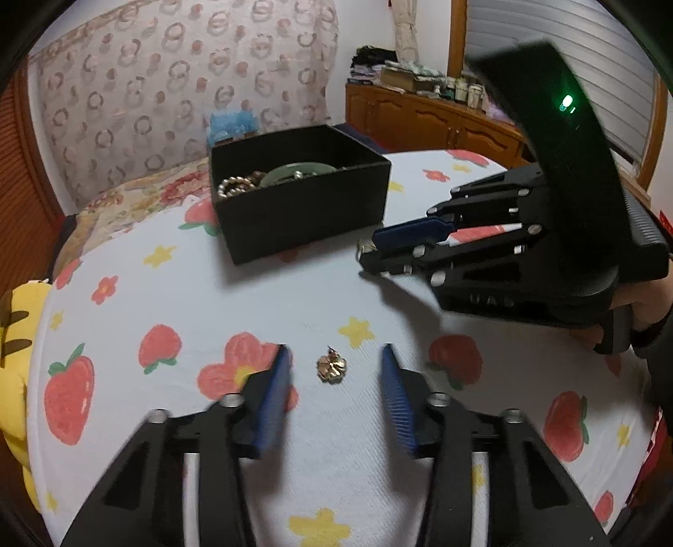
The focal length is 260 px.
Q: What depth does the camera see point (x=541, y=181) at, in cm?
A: 10.5 cm
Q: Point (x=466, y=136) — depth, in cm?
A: 110.7 cm
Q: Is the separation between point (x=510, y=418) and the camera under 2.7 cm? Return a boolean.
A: false
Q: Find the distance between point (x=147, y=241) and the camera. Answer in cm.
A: 20.5 cm
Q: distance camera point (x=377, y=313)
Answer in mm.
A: 156 mm
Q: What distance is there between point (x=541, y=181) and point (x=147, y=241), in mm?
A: 324 mm
